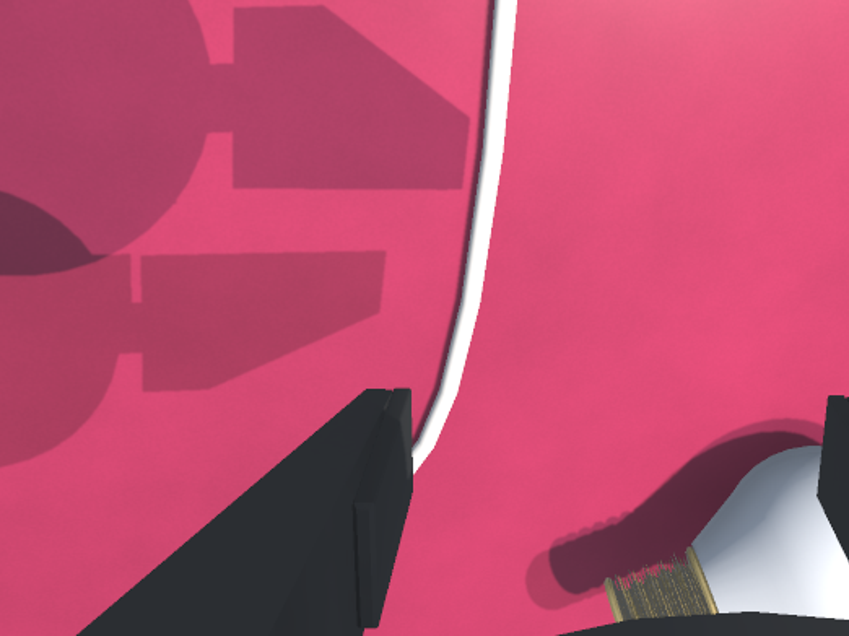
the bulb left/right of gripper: Right.
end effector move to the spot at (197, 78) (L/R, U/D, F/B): 8 cm to the left, 4 cm up, 9 cm forward.
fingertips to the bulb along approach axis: 10 cm.
